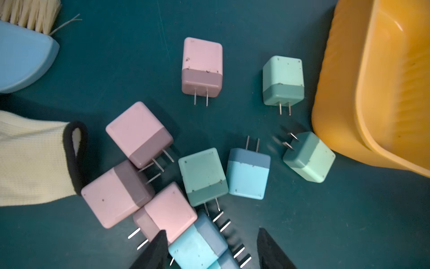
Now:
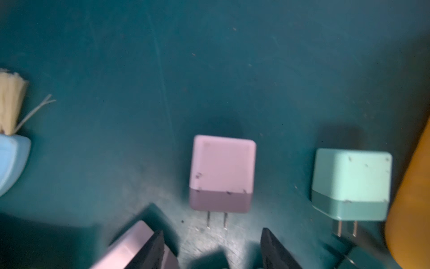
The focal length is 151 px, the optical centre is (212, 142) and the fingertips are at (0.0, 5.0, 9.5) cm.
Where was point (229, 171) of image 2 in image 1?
[207, 59]
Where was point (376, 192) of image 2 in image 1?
[296, 80]
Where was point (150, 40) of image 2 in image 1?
out of view
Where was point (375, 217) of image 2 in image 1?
[298, 96]
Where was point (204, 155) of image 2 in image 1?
[191, 47]
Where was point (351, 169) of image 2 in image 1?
[279, 64]
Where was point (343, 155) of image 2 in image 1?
[274, 57]
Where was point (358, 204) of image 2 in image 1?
[286, 86]
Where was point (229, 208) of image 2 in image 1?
[208, 82]
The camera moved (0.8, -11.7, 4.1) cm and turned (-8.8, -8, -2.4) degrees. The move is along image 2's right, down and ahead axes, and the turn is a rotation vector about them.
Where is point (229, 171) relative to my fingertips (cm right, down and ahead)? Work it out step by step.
Match in image 1: (207, 59)
Lens distortion: small
Corrected for the turn = (207, 59) rotated by (8.8, 8, 2.4) degrees = (233, 25)
Disparity in y = 25 - 171 = -146 px
Pixels from centre = 25 - 142 = -117 px
Depth = (focal length * move down - pixels from centre * move ahead) / disparity = (151 * (-11.7) - (-117) * 4.1) / (-146) = (-1766.7 - (-479.7)) / (-146) = -1287 / (-146) = 8.8 cm
Right of the camera = (x - centre x) * depth / focal length = (229 - 212) * 8.8 / 151 = 1.0 cm
Down from the camera = (y - centre y) * depth / focal length = (171 - 142) * 8.8 / 151 = 1.7 cm
From the fingertips = (right, down, depth) - fingertips = (1.0, 1.7, 8.8) - (0.0, 5.0, 9.5) = (1.0, -3.3, -0.7) cm
If I closed now, would that point be between the fingertips? no
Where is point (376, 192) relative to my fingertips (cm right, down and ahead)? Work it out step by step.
Match in image 1: (296, 80)
Lens distortion: small
Corrected for the turn = (296, 80) rotated by (8.8, 8, 2.4) degrees = (339, 47)
Disparity in y = 47 - 192 = -145 px
Pixels from centre = 47 - 142 = -95 px
Depth = (focal length * move down - pixels from centre * move ahead) / disparity = (151 * (-11.7) - (-95) * 4.1) / (-145) = (-1766.7 - (-389.5)) / (-145) = -1377.2 / (-145) = 9.5 cm
Right of the camera ≈ 10.4 cm
Down from the camera ≈ 3.0 cm
From the fingertips = (right, down, depth) - fingertips = (10.4, 3.0, 9.5) - (0.0, 5.0, 9.5) = (10.4, -2.0, 0.0) cm
If I closed now, would that point be between the fingertips? no
